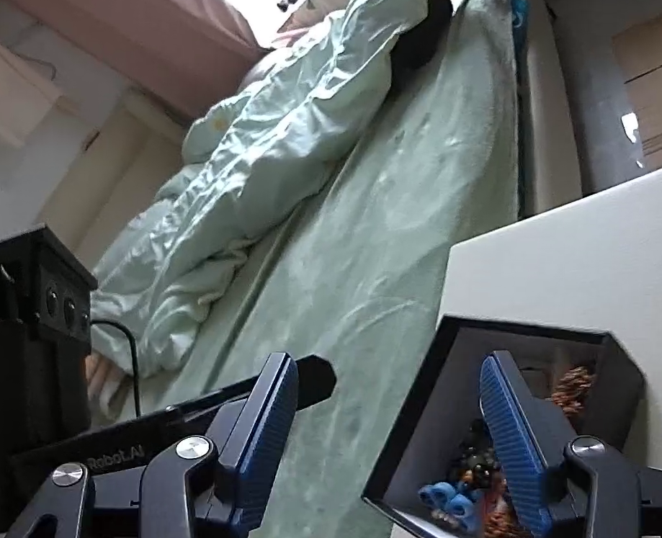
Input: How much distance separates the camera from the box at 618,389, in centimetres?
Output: 15.8 centimetres.
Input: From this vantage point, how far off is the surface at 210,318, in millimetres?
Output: 852 millimetres.
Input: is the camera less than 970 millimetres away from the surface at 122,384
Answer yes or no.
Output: No.
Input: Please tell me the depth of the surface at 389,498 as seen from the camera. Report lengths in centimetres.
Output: 21.8 centimetres.
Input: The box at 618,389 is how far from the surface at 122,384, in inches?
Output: 54.2 inches.
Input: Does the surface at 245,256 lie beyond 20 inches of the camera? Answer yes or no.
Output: Yes.
